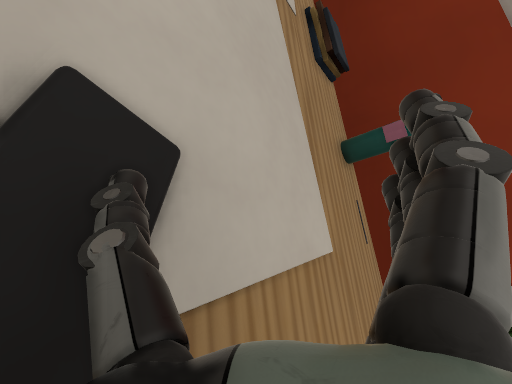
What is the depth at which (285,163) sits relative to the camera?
44.3 centimetres

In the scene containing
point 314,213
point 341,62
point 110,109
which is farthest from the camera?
point 341,62

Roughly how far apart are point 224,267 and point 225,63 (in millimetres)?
290

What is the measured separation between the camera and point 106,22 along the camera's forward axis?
22.3cm

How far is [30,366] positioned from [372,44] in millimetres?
1697

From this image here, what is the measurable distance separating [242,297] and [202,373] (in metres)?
0.260

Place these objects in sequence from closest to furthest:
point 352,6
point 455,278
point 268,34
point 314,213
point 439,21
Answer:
1. point 455,278
2. point 314,213
3. point 268,34
4. point 439,21
5. point 352,6

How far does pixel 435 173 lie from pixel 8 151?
184 mm

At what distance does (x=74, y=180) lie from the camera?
146mm

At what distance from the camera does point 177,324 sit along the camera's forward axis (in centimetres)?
7.0

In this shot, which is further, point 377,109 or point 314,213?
point 377,109

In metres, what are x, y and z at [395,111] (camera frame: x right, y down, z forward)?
(0.701, -0.404, 1.246)

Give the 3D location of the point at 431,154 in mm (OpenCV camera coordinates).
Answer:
(54, -11, 76)

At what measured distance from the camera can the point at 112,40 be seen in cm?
22.3

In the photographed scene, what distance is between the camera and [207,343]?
0.227 m

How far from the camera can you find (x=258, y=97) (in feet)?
1.391

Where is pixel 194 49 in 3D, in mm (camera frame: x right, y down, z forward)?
(-78, -182, 316)

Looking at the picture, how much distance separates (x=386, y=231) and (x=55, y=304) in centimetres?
131.2

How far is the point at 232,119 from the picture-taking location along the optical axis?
13.55 inches

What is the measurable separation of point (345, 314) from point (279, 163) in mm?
332

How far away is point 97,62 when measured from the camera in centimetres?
20.7

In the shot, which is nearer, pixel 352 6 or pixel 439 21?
pixel 439 21

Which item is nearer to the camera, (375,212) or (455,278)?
(455,278)
